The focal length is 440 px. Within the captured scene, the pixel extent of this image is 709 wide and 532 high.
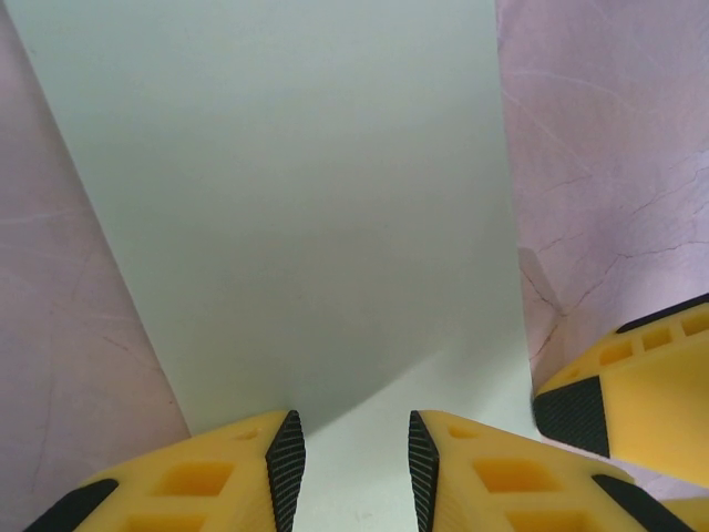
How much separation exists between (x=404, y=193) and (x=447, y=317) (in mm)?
35

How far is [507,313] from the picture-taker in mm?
126

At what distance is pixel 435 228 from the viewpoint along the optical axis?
0.105m

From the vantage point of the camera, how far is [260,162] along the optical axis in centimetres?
7.9

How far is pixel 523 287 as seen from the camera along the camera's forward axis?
128mm

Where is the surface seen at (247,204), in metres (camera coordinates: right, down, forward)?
(-0.018, -0.012, 0.080)

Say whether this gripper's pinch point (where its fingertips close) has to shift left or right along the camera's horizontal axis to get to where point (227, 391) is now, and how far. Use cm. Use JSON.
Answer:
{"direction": "left", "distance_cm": 2.4}

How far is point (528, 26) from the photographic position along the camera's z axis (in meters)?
0.110

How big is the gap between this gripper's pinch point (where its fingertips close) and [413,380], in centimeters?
2.5

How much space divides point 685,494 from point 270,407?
0.865ft

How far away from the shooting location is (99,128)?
6.5 cm

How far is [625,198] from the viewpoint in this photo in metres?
0.150

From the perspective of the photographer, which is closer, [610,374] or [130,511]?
[130,511]

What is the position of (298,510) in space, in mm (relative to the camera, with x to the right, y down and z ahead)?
(-11, 55, 98)

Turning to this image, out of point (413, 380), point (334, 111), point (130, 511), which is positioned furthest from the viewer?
point (413, 380)

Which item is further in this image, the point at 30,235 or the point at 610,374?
the point at 610,374

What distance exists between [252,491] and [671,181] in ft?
0.610

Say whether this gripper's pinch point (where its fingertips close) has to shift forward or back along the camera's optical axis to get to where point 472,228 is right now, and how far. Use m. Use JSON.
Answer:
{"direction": "forward", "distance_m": 0.019}

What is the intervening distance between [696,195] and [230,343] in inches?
7.83

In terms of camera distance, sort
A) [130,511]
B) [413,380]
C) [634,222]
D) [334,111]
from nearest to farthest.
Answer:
[130,511] → [334,111] → [413,380] → [634,222]

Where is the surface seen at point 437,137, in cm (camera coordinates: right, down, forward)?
(2.1, -3.0, 10.1)

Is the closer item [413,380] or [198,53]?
[198,53]

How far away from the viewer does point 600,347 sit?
0.460ft

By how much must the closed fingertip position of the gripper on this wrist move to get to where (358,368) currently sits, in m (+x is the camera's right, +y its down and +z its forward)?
(0.002, -0.012, 0.007)

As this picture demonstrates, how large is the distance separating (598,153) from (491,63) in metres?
0.056

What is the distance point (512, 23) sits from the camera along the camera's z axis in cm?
10.7

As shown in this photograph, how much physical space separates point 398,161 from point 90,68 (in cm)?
5.9
